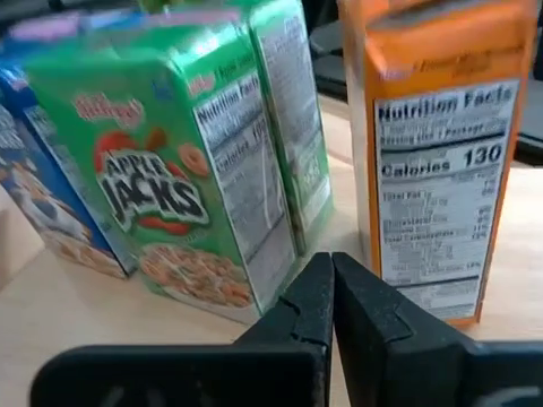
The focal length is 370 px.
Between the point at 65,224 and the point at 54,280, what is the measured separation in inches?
1.75

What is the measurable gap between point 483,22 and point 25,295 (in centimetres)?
25.9

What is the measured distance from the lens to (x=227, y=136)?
125mm

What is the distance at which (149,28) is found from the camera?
13.6cm

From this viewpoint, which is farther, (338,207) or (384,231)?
(338,207)

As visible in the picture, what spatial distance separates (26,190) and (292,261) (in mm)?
147

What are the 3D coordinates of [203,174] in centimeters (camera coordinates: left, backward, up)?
(2.2, -12.3, 0.9)

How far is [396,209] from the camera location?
10.9 cm

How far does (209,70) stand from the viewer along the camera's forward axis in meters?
0.114

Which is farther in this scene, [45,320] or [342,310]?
[45,320]

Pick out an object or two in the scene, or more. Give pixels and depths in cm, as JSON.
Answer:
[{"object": "green box", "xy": [174, 191], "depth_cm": 13.6}, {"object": "orange box", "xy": [442, 169], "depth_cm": 9.9}]

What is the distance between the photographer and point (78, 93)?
0.427 feet

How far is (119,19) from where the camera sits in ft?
0.574

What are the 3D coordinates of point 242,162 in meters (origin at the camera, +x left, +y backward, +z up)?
(0.010, -0.134, 0.015)

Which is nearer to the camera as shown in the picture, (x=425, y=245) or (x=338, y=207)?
(x=425, y=245)

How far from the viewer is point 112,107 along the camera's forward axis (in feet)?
0.414

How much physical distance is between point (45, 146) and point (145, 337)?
100 mm

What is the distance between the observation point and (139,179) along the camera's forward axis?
14.2 cm
